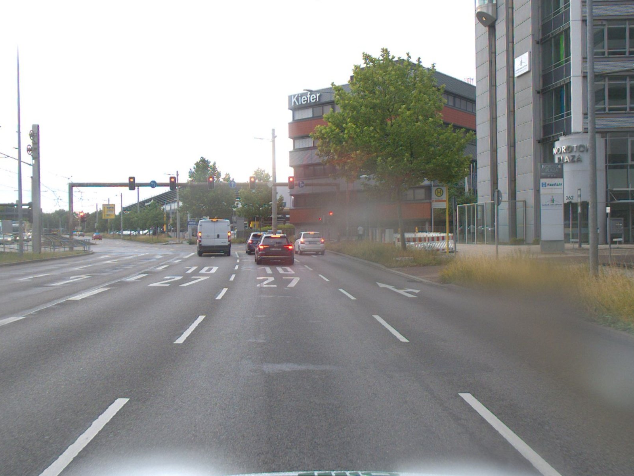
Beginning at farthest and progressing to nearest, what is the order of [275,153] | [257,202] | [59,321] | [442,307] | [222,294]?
[257,202] > [275,153] > [222,294] > [442,307] > [59,321]

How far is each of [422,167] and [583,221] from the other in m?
16.8

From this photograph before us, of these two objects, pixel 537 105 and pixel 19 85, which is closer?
pixel 19 85

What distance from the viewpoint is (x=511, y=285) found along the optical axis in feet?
49.8

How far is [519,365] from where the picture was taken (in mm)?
7612

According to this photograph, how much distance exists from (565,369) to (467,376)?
126 centimetres

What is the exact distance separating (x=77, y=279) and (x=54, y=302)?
6.93m

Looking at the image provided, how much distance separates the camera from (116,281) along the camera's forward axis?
65.9 feet

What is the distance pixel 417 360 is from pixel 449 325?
3259 mm

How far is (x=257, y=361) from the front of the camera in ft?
25.5

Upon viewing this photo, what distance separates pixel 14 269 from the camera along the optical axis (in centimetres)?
2621

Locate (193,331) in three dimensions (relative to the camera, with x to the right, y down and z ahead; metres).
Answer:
(-1.93, 1.39, 10.04)

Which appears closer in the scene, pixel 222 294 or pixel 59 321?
pixel 59 321

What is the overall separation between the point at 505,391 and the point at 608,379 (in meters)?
1.38

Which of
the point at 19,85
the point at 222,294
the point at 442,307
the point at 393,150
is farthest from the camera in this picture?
the point at 19,85

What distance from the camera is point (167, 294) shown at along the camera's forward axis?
1600 centimetres

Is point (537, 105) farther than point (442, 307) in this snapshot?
Yes

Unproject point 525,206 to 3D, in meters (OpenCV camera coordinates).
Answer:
(15.05, -2.17, 46.21)

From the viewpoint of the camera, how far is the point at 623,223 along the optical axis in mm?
48937

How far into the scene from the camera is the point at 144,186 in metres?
52.6

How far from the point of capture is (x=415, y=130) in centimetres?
2883

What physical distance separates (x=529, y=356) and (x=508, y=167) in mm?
42956

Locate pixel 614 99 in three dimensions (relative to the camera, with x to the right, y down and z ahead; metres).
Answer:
(21.92, -9.70, 47.11)
